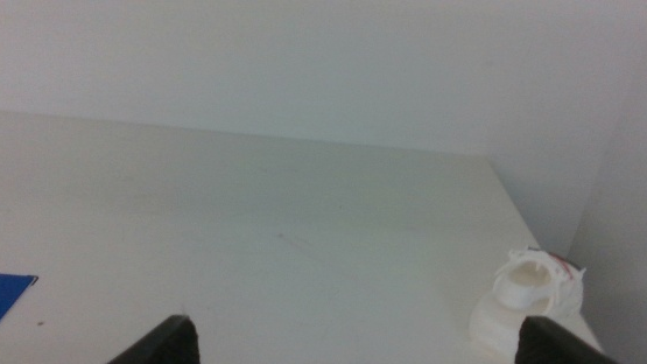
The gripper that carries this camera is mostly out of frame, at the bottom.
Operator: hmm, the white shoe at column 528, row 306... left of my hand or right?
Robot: right
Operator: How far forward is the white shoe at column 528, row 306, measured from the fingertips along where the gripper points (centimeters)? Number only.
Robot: 21.1
